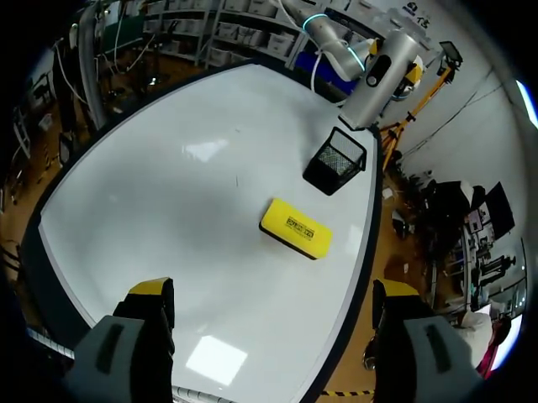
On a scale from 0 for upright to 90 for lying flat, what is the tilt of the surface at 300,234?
about 87°

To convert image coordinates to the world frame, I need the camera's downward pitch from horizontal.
about 57°

